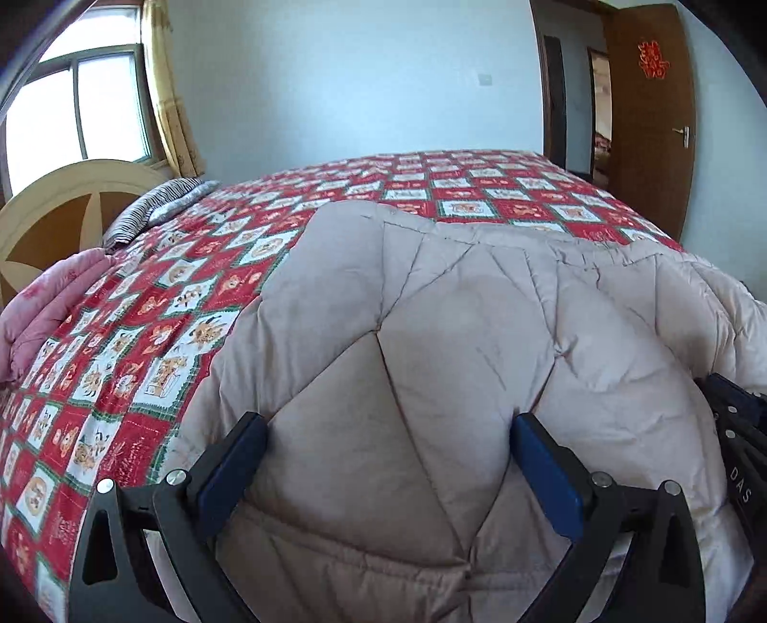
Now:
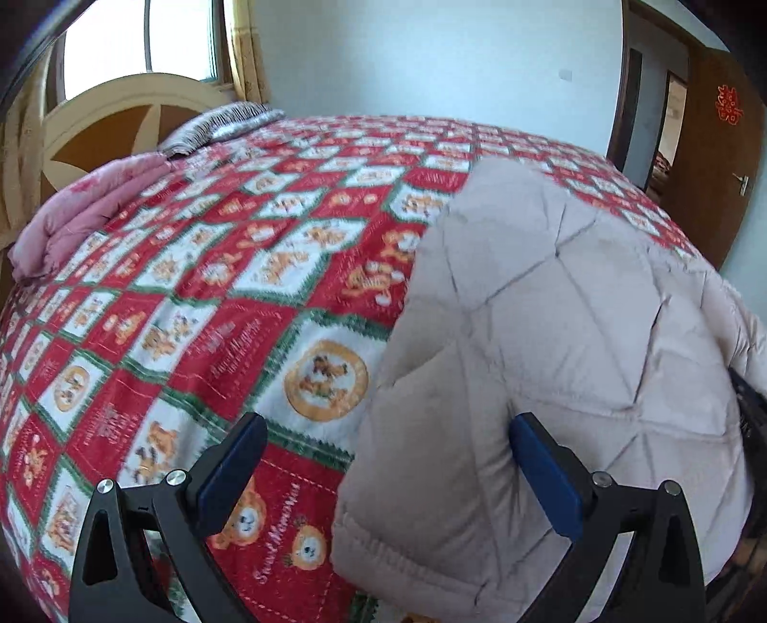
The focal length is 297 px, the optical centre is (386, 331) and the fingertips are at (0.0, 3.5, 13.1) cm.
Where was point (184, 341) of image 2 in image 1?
[100, 456]
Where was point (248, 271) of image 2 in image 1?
[144, 382]
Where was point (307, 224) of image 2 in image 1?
[197, 320]
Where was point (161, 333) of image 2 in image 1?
[87, 448]
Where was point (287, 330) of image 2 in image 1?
[158, 447]
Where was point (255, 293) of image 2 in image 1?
[144, 406]
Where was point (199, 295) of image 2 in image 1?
[111, 409]
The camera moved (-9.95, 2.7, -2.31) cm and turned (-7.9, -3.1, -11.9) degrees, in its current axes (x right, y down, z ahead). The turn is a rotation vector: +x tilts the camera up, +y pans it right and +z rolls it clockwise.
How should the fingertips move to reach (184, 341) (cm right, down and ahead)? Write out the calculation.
In image 1: (100, 456)
Lens distortion: too large to triangulate
Depth: about 19.5 cm
Right of the camera: about -16.0 cm
Down from the camera: about 0.8 cm
From the fingertips = (right, down, depth) - fingertips = (-16.0, 0.8, 19.5) - (0.0, 3.5, 13.1) = (-16.0, -2.7, 6.4) cm
Between the fingers? no
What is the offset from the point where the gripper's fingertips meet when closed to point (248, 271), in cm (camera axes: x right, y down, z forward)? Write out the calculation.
In image 1: (144, 382)
Lens distortion: too large to triangulate
Depth: about 25.6 cm
Right of the camera: about -13.1 cm
Down from the camera: about -5.7 cm
From the fingertips = (right, down, depth) - fingertips = (-13.1, -5.7, 25.6) - (0.0, 3.5, 13.1) = (-13.1, -9.2, 12.5) cm
Between the fingers? no
